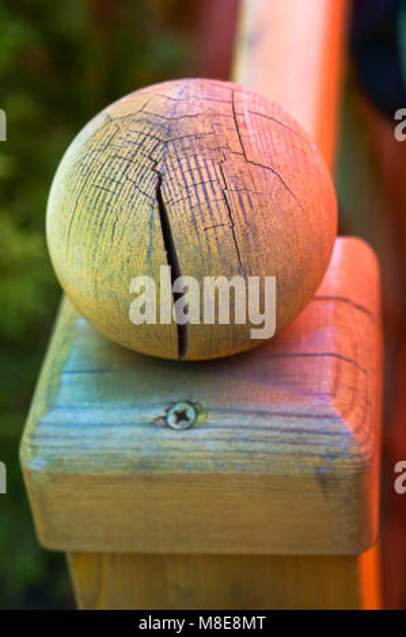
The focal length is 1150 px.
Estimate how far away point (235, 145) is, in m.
0.35
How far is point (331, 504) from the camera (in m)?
0.38
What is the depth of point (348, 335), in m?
0.40
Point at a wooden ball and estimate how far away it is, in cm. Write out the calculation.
Pixel: (190, 212)
Endpoints: (49, 250), (326, 171)
Span in pixels = √((326 − 49)² + (250 − 171)²) = 288 px
Real span ≈ 8.9 cm
Distance = focal length × real span / span in pixels = 1150 × 8.9 / 288 = 35.5 cm
